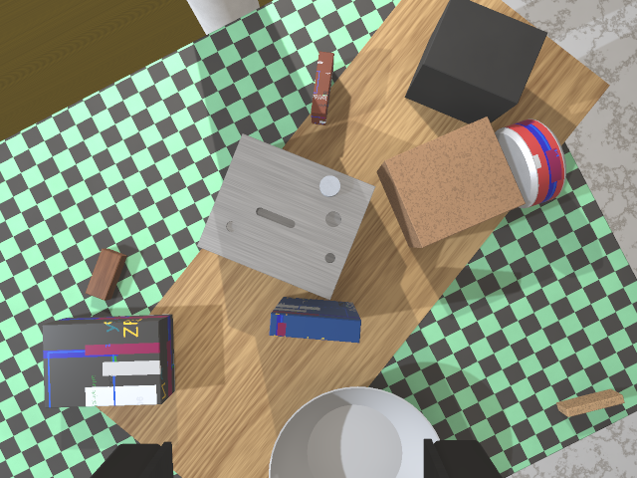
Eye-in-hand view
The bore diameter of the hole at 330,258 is 1.0 cm.
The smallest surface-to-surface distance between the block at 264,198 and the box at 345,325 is 1.0 cm.
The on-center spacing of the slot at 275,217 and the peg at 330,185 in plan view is 6.0 cm.
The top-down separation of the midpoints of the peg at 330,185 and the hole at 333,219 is 3.1 cm.
